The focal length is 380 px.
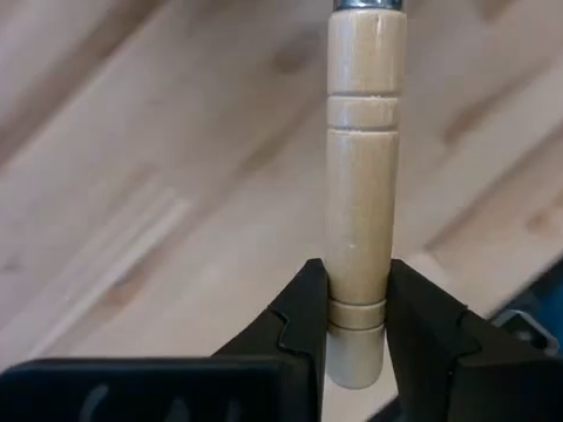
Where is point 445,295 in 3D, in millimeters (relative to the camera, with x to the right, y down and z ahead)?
(34, 17, 75)

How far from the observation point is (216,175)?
0.784ft

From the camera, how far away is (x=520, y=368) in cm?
3.8

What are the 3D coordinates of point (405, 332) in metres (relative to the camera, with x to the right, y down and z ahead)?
(0.025, 0.024, 0.073)

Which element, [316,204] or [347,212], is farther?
[316,204]

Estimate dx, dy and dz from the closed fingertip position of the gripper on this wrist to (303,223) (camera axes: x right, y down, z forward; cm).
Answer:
(-0.5, -1.2, 14.6)

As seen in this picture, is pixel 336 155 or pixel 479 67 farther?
pixel 479 67

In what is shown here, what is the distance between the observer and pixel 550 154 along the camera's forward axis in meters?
0.26

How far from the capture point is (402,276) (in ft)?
0.28

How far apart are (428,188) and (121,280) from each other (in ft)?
0.70

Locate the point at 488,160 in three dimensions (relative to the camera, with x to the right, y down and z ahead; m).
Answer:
(0.146, -0.036, 0.255)

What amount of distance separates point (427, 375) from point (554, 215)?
283mm

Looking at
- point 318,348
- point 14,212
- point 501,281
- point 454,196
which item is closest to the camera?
point 318,348

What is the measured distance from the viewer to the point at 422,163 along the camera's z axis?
0.821 ft

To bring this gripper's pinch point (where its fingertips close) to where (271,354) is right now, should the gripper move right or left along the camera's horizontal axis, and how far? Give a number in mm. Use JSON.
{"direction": "left", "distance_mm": 22}

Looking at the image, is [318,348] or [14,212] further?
[14,212]

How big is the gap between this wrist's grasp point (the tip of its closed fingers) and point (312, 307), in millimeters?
38

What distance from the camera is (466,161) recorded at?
0.25m

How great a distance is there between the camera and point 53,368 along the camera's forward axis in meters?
0.04

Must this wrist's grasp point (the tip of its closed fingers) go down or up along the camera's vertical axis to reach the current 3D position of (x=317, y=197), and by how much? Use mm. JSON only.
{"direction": "up", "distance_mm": 29}

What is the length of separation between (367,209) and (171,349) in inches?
9.24

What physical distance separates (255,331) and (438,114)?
22.3cm

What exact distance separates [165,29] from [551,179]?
280 mm

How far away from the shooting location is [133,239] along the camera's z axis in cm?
24.6

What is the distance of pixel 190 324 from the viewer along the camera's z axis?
0.880 feet

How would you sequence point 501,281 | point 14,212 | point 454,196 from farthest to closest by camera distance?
point 501,281 > point 454,196 > point 14,212

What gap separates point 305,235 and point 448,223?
0.347ft
